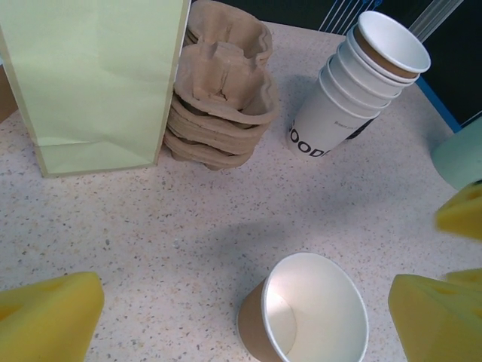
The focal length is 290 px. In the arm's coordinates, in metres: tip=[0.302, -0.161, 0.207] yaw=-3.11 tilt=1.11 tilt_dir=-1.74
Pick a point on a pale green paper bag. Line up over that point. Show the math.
Pale green paper bag: at (91, 75)
Spot straight below the gripper: (158, 343)
Gap right in the picture ≈ -0.090 m
Gap up in the picture ≈ 0.150 m
Picture right, in the arm's axes = (cos(yaw), sin(yaw)) = (cos(-3.11), sin(-3.11)) = (-1.000, -0.032)
Picture up, in the arm's axes = (-sin(yaw), cos(yaw)) = (0.032, -1.000)
Move = gap right × picture right + gap up × picture up = -0.090 × (-1.000, -0.032) + 0.150 × (0.032, -1.000) = (0.095, -0.147) m
Target = tip + move = (0.302, -0.161) + (0.095, -0.147) = (0.397, -0.308) m
Length of the move = √(0.095² + (-0.147)²) = 0.175 m
Lined up before moving (within 0.02 m)? 0.175 ≥ 0.02, so no
